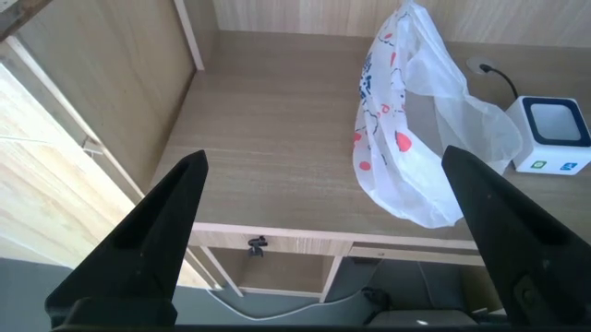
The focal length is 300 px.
- depth reading for point (487, 67): 60.9 centimetres
- larger camera distance point (385, 266) or point (211, 102): point (385, 266)
- point (198, 289) depth estimate: 103.9 centimetres
